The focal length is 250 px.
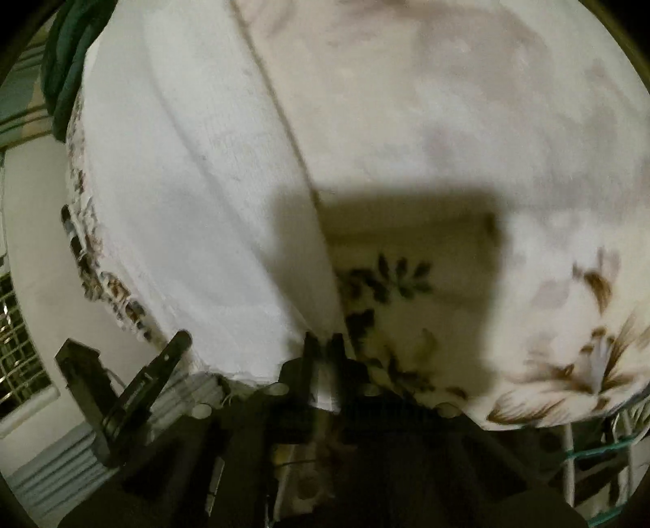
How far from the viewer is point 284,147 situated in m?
0.102

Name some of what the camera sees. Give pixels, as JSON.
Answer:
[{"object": "flowered cloth", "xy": [467, 163]}, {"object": "wire rack", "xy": [16, 349]}, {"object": "dark green cloth", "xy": [65, 65]}]
